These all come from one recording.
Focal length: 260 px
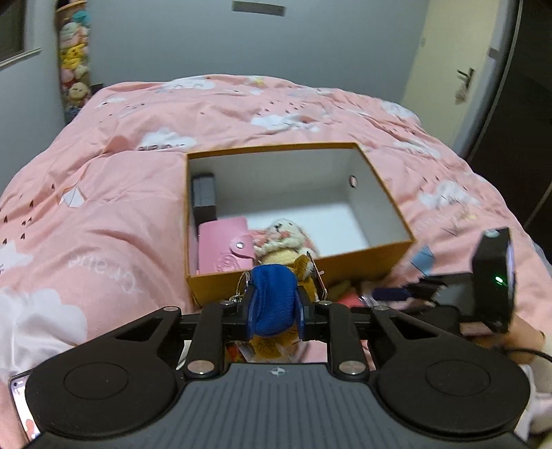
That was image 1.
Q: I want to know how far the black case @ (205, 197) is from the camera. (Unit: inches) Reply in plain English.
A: The black case @ (205, 197) sits 15.0 inches from the camera.
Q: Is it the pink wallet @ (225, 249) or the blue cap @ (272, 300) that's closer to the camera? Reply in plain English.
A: Of the pink wallet @ (225, 249) and the blue cap @ (272, 300), the shallower in depth is the blue cap.
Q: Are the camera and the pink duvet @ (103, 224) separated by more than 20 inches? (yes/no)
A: no
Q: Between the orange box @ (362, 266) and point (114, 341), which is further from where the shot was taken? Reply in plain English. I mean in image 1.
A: From the camera's viewpoint, the farther of point (114, 341) and the orange box @ (362, 266) is the orange box @ (362, 266).
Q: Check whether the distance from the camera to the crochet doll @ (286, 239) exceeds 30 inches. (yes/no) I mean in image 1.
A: no
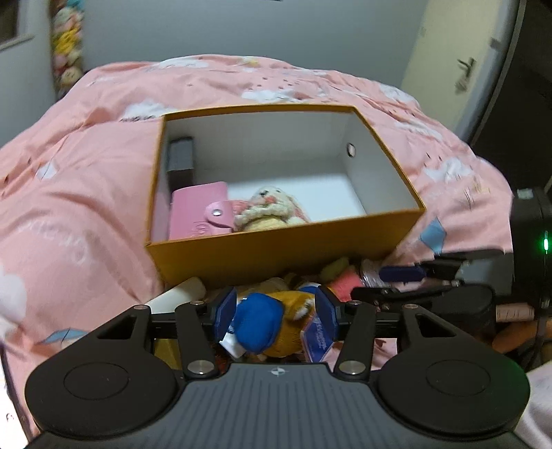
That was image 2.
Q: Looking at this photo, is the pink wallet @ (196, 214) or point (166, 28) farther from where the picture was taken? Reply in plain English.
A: Out of the pink wallet @ (196, 214) and point (166, 28), the one further from the camera is point (166, 28).
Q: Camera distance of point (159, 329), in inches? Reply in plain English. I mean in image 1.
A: The distance from the camera to point (159, 329) is 3.0 inches.
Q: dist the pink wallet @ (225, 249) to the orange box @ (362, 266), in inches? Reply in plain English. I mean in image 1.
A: The 3D distance between the pink wallet @ (225, 249) and the orange box @ (362, 266) comes to 7.5 inches.
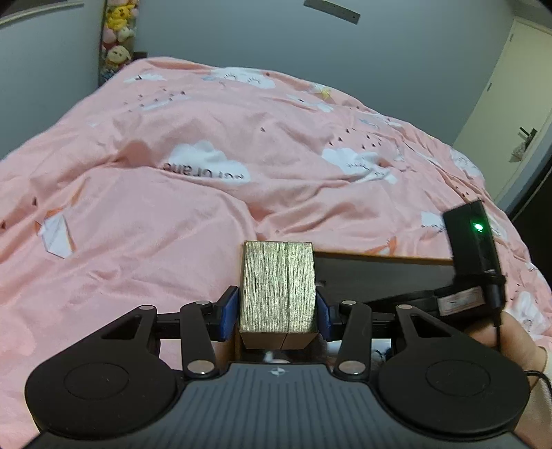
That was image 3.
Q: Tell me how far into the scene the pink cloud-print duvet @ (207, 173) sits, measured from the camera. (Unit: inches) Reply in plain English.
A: In camera coordinates, the pink cloud-print duvet @ (207, 173) has a depth of 15.9 inches.
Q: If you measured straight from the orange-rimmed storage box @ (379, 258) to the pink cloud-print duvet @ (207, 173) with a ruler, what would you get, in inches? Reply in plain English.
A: The Euclidean distance from the orange-rimmed storage box @ (379, 258) to the pink cloud-print duvet @ (207, 173) measures 11.7 inches.
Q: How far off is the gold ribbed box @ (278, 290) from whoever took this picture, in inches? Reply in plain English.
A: The depth at the gold ribbed box @ (278, 290) is 5.1 inches.
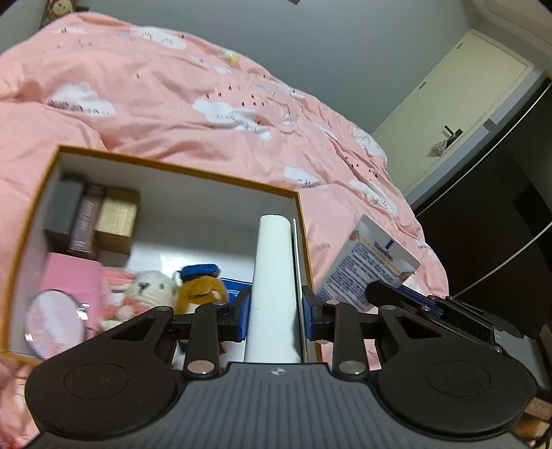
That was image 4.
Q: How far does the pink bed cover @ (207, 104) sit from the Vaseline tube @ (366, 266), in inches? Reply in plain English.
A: A string stretched from the Vaseline tube @ (366, 266) to the pink bed cover @ (207, 104) would measure 21.8 inches.
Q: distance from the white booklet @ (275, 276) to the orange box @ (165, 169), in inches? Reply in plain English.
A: The Euclidean distance from the white booklet @ (275, 276) to the orange box @ (165, 169) measures 7.4 inches.
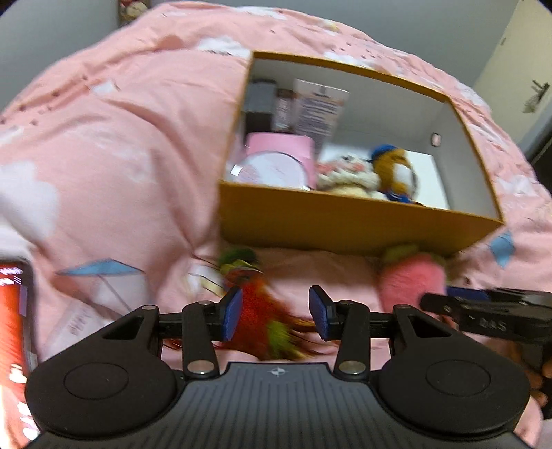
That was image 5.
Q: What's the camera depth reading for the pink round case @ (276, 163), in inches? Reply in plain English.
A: The depth of the pink round case @ (276, 163) is 9.6 inches.
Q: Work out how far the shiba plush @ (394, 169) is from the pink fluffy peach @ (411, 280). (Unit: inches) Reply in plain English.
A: As the crow flies, the shiba plush @ (394, 169) to the pink fluffy peach @ (411, 280) is 4.9 inches.
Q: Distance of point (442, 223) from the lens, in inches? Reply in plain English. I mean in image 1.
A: The camera sees point (442, 223) at a depth of 13.9 inches.
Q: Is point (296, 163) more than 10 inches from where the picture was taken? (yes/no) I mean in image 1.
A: yes
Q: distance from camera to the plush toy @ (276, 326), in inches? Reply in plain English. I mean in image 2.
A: The estimated depth of the plush toy @ (276, 326) from the camera is 6.9 inches.
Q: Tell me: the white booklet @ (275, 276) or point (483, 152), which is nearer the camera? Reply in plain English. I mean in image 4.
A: From the camera's viewpoint, the closer of the white booklet @ (275, 276) and point (483, 152) is the white booklet @ (275, 276).
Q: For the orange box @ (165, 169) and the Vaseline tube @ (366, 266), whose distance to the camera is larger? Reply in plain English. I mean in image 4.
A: Between the Vaseline tube @ (366, 266) and the orange box @ (165, 169), the one that lies farther from the camera is the orange box.
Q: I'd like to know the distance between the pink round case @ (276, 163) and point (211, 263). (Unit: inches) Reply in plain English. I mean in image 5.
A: The distance from the pink round case @ (276, 163) to point (211, 263) is 4.6 inches.
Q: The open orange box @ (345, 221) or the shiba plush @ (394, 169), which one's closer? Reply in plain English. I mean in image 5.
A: In the comparison between the shiba plush @ (394, 169) and the open orange box @ (345, 221), the closer to the camera is the open orange box.
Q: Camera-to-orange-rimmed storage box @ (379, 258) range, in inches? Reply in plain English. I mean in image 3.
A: Seen from the camera, the orange-rimmed storage box @ (379, 258) lies at a depth of 9.5 inches.
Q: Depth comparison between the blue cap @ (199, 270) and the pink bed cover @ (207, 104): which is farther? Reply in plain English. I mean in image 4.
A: Looking at the blue cap @ (199, 270) and the pink bed cover @ (207, 104), the one further back is the pink bed cover.
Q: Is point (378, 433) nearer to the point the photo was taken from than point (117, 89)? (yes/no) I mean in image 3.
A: yes
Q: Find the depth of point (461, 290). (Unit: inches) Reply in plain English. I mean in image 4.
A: Point (461, 290) appears at a camera distance of 63.2 inches.
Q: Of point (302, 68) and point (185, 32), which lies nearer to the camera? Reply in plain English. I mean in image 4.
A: Looking at point (302, 68) and point (185, 32), what sits nearer the lens is point (185, 32).
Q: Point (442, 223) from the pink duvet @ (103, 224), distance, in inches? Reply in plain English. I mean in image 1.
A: In the real scene, point (442, 223) and the pink duvet @ (103, 224) are separated by 19.1 inches, point to point.
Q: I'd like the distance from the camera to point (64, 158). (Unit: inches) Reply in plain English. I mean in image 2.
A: Point (64, 158) appears at a camera distance of 13.3 inches.
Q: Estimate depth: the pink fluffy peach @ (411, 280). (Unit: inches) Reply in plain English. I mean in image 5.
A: The depth of the pink fluffy peach @ (411, 280) is 9.2 inches.
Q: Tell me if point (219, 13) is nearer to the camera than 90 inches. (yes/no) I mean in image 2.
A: yes
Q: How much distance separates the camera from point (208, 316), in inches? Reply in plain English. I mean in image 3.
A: The estimated depth of point (208, 316) from the camera is 3.9 inches.
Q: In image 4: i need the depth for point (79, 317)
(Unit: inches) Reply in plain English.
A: The estimated depth of point (79, 317) from the camera is 6.7 inches.
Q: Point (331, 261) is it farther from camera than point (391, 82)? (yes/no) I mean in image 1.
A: no
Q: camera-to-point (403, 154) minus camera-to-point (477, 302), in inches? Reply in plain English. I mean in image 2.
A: The depth offset of point (403, 154) relative to point (477, 302) is 11.9 inches.
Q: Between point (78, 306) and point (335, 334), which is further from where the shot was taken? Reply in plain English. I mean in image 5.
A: Of point (335, 334) and point (78, 306), the one sitting further away is point (78, 306).
